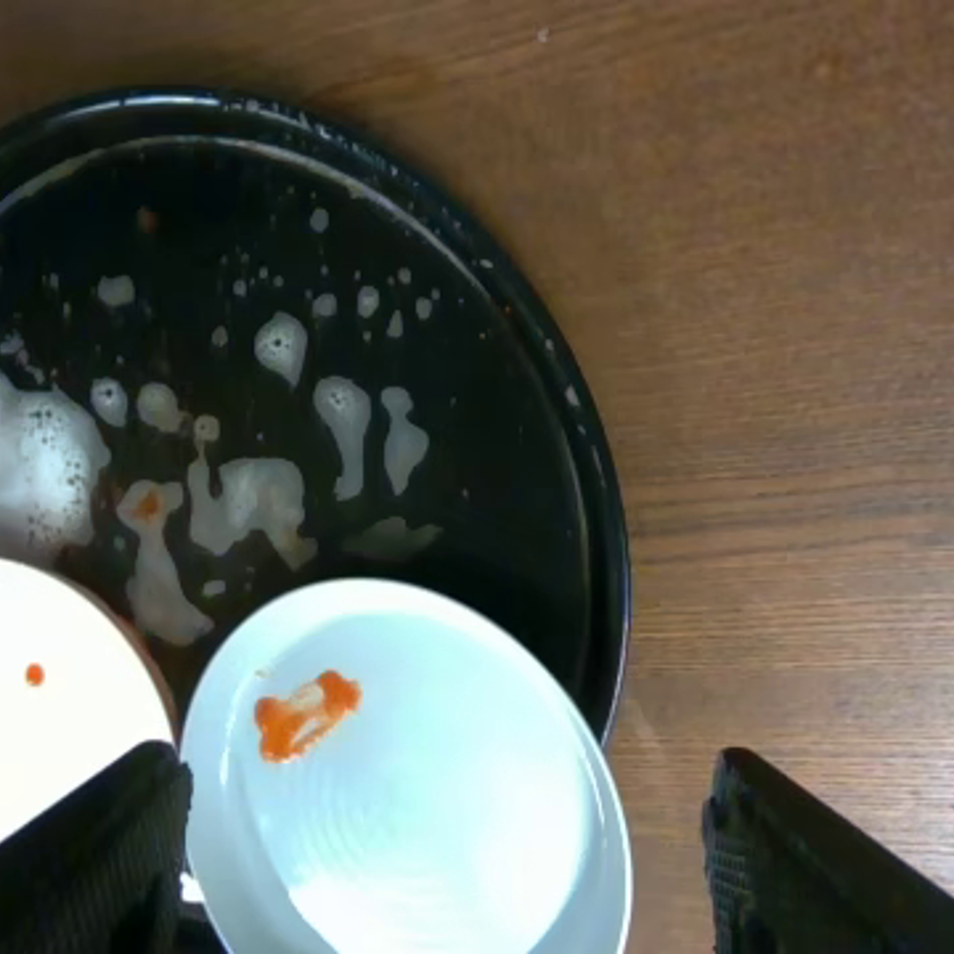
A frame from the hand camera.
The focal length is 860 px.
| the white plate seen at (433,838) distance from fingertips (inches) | 10.3 |
